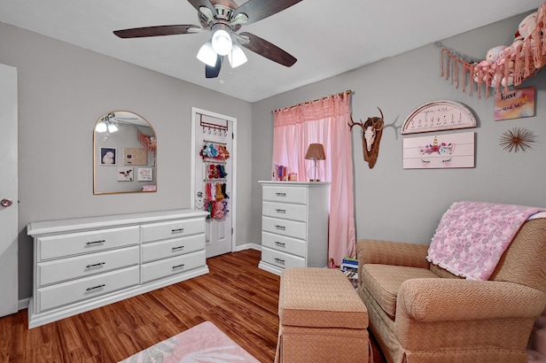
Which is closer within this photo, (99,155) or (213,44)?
(213,44)

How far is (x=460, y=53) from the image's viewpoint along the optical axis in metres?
2.20

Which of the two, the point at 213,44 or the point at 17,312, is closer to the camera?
the point at 213,44

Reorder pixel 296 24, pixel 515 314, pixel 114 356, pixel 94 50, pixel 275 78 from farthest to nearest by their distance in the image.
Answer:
pixel 275 78
pixel 94 50
pixel 296 24
pixel 114 356
pixel 515 314

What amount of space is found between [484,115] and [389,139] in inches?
31.9

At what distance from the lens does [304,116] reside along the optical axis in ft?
11.3

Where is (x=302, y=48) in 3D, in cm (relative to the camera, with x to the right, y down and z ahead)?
(31, -138, 248)

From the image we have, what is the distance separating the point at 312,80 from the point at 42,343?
374cm

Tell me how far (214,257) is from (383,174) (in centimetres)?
272

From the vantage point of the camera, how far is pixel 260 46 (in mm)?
1840

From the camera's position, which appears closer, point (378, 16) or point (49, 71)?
point (378, 16)

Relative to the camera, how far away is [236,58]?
1.94 metres

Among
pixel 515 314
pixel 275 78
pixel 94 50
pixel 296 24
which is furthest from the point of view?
pixel 275 78

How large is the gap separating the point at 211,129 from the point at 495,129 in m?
3.36

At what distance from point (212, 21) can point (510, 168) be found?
2.61m

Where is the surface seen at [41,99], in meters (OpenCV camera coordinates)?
(-2.23, -0.79, 2.36)

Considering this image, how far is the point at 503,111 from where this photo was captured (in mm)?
1988

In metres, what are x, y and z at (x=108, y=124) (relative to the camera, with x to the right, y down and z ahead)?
(-1.85, -0.64, 2.76)

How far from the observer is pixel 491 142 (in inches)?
81.0

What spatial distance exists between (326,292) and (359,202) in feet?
4.96

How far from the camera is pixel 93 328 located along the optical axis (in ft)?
6.55

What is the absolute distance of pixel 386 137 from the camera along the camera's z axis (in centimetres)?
269

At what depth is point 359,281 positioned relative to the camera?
222cm
